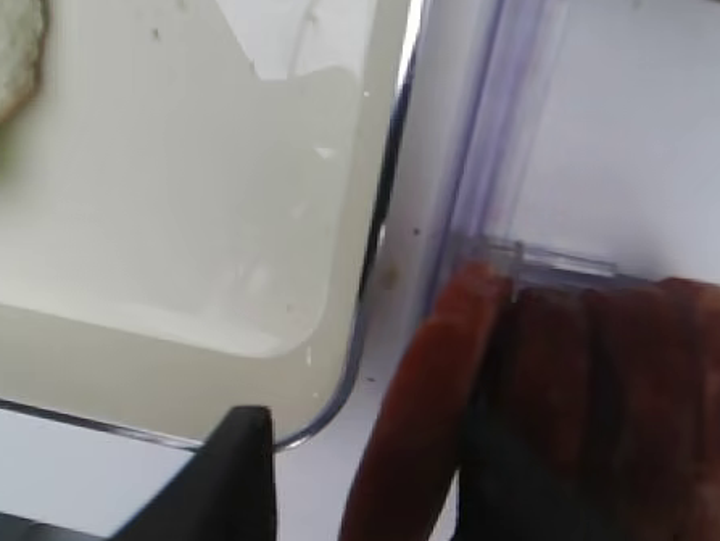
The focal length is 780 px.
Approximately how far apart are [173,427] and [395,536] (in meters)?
0.10

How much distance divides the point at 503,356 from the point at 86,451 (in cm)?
12.8

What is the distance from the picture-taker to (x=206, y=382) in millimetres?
184

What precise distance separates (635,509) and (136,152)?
12.1 cm

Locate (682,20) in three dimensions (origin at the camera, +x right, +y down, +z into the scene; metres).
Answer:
(0.060, -0.047, 0.146)

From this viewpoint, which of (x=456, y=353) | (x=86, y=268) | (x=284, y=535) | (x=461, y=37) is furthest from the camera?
(x=86, y=268)

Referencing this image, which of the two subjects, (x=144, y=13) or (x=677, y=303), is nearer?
(x=677, y=303)

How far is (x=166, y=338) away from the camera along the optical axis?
0.19m

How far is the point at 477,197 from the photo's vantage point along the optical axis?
16.6 cm

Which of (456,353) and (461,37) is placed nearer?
(456,353)

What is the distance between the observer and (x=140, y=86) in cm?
16.5

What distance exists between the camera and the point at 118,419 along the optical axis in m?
0.17

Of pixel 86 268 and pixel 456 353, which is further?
pixel 86 268

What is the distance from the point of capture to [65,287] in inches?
7.46

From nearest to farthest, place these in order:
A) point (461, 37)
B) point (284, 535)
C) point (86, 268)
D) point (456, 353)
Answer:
1. point (284, 535)
2. point (456, 353)
3. point (461, 37)
4. point (86, 268)

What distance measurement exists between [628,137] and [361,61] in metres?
0.06

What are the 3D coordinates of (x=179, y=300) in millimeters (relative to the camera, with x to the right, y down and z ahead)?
(-43, 7, 186)

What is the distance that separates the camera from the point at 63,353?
0.19 meters

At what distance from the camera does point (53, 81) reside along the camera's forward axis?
0.17 metres

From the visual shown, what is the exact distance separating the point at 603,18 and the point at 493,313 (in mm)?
61

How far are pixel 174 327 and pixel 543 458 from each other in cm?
9.8

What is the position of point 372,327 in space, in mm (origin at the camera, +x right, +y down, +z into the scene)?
(3, 13, 183)

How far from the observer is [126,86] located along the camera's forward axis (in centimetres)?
16.5
